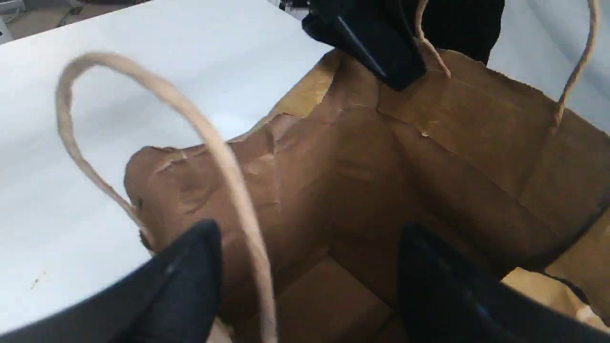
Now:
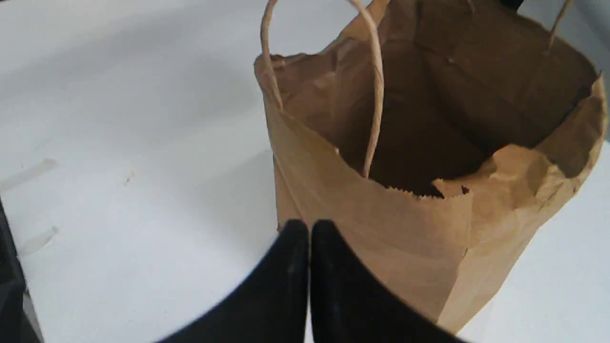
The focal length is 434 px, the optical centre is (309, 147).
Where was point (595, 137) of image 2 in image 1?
out of view
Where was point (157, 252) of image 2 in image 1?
out of view
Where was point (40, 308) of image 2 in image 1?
out of view
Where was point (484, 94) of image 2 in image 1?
[471, 177]
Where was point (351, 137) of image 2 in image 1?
[306, 229]
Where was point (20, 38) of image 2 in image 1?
out of view
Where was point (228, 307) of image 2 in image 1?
on the gripper
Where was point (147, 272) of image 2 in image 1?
out of view
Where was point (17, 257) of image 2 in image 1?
out of view
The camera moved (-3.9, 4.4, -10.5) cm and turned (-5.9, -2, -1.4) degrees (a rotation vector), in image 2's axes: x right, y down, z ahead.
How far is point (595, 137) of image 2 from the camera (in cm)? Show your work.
Same point in image 1: out of view, so can't triangulate
Depth ≈ 29.2 cm
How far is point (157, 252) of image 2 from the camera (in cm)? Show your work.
Same point in image 1: out of view, so can't triangulate
Depth ≈ 51.2 cm
